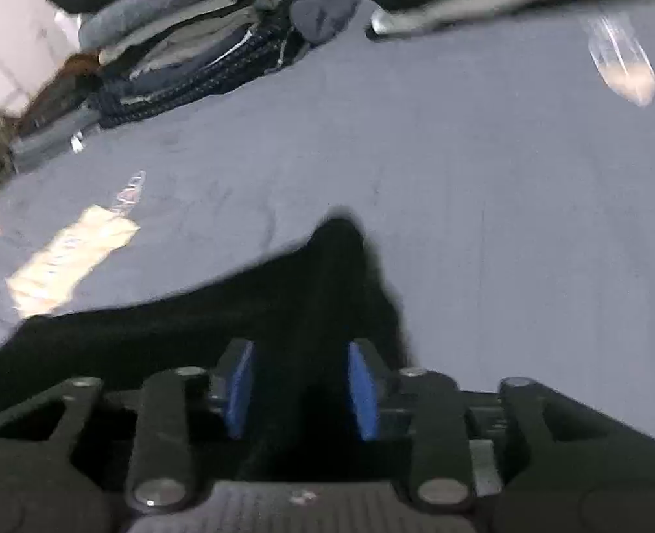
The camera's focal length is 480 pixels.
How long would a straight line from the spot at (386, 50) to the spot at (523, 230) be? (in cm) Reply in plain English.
35.3 cm or so.

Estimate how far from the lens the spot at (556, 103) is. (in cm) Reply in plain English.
Estimated at 36.5 cm.

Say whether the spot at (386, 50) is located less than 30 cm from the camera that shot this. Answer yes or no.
No

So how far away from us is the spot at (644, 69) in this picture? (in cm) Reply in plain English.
Roughly 34.1 cm from the viewpoint.

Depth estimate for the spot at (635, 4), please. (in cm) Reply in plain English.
It's roughly 40.3 cm from the lens.

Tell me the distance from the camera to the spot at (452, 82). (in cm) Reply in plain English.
45.0 cm.

